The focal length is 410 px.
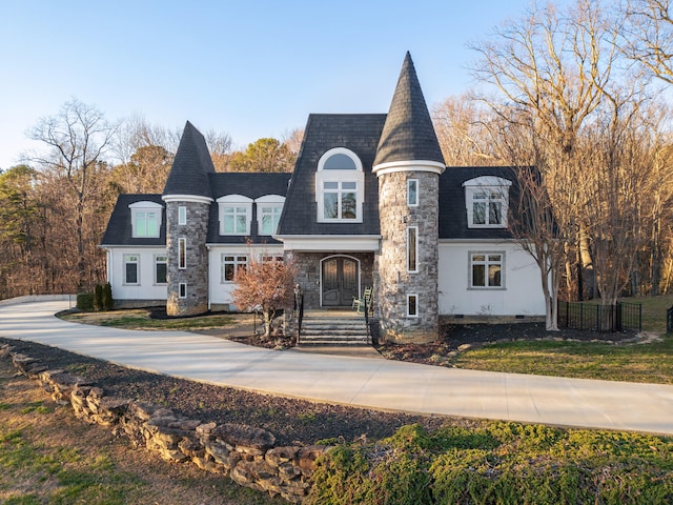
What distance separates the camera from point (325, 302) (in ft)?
50.8

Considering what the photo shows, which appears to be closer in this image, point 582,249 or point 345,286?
point 345,286

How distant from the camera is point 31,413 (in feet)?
24.3

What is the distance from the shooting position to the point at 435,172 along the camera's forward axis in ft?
40.8

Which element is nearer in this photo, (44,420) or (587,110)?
(44,420)

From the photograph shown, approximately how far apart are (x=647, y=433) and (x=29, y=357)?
1248cm

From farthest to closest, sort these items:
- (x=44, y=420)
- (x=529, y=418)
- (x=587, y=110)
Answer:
(x=587, y=110) → (x=44, y=420) → (x=529, y=418)

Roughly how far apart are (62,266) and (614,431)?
3260 centimetres

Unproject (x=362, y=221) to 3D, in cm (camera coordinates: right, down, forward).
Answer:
(86, -104, 1368)

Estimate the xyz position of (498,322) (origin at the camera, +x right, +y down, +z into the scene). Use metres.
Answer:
(5.80, 2.50, 14.59)

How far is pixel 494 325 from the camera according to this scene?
1418 cm

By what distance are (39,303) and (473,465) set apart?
26842 millimetres

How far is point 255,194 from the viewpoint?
19.3 metres

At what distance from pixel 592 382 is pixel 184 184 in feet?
53.8

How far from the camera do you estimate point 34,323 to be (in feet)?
51.0

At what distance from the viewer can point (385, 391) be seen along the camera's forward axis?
23.9 feet

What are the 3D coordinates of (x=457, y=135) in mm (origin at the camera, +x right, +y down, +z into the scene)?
(9140, -8824, 30766)

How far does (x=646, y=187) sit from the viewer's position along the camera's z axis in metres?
12.8

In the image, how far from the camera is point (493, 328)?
44.7ft

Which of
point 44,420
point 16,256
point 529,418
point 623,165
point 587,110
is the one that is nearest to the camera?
point 529,418

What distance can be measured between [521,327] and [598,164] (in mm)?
5816

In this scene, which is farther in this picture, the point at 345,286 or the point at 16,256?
the point at 16,256

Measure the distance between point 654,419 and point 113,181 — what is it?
36.6 m
